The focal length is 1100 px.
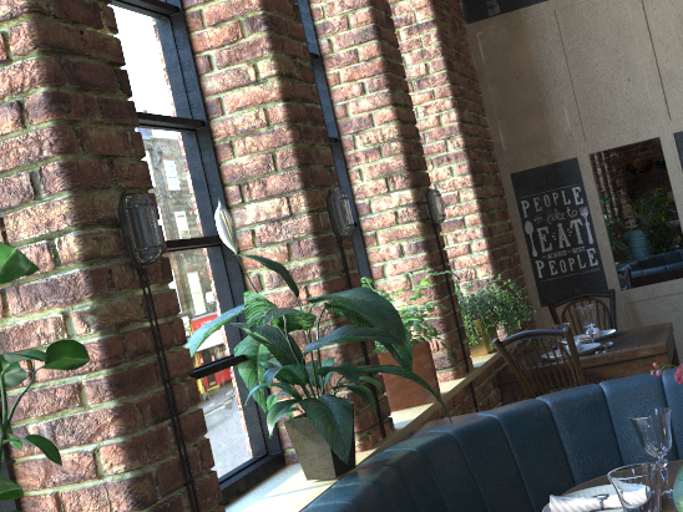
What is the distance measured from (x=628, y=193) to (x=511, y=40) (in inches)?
42.1

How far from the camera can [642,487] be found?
1.99 meters

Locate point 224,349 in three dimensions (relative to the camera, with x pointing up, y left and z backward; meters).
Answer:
(-0.26, 0.32, -3.07)

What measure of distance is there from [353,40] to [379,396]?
62.6 inches

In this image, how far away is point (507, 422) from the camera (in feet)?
10.5

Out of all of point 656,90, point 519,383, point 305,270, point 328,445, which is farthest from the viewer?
point 656,90

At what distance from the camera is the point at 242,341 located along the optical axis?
3.03 metres

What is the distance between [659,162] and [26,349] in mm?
4562

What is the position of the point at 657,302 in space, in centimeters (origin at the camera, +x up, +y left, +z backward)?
(-25, -171, -595)

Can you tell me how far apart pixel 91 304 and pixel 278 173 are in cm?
124

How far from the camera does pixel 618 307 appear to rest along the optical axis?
601 centimetres

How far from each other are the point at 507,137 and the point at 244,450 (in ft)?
11.6

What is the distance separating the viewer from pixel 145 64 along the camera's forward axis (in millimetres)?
2987

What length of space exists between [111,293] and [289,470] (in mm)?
1229

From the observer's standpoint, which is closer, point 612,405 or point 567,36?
point 612,405

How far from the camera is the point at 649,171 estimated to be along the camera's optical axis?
19.4 feet

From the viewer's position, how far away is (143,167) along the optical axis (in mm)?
2230

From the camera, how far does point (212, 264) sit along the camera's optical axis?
3.11 m

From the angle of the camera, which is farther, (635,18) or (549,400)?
(635,18)

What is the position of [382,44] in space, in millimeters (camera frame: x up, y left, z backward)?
(831, -157, -4288)

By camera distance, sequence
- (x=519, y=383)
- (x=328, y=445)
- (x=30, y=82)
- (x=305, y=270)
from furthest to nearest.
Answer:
1. (x=519, y=383)
2. (x=305, y=270)
3. (x=328, y=445)
4. (x=30, y=82)

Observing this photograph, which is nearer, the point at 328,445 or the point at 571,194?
the point at 328,445

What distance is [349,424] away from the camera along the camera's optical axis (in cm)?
263
